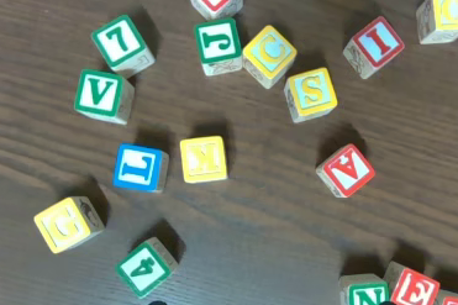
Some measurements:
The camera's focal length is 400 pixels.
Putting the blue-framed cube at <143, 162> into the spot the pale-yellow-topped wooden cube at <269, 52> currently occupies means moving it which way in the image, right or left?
right

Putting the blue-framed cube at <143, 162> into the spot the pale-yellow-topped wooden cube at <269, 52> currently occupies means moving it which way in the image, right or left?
right

